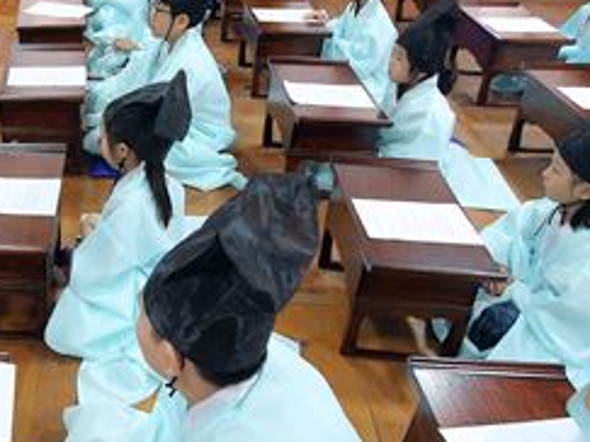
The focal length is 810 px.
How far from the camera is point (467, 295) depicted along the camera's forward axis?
298 centimetres

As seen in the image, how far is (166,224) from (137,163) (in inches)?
9.0

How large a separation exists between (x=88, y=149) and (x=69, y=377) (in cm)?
178

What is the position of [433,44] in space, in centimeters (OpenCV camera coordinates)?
(60, -79, 383)

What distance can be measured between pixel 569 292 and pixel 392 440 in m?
0.79

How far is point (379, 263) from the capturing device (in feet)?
9.44

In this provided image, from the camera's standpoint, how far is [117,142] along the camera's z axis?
8.40ft

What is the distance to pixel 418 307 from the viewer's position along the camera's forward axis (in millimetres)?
3005

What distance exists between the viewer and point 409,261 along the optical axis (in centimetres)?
291

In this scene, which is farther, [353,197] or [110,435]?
[353,197]

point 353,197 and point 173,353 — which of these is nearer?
point 173,353

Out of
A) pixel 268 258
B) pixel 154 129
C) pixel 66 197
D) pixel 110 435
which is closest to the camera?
pixel 268 258

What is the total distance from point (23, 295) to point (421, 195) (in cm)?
165

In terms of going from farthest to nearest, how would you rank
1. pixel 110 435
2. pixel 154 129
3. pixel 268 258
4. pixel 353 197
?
pixel 353 197, pixel 154 129, pixel 110 435, pixel 268 258

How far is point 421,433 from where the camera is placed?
2.19 metres

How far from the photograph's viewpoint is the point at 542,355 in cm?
301

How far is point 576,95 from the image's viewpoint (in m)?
4.60

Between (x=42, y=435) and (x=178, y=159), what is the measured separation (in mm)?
1963

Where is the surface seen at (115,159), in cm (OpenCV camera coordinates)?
(-60, -21, 264)

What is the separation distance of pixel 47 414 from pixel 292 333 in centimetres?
107

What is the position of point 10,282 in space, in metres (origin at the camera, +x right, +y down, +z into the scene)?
(-1.03, 0.22, 2.80)

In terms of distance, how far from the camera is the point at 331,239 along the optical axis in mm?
3736

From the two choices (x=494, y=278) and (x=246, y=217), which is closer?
(x=246, y=217)
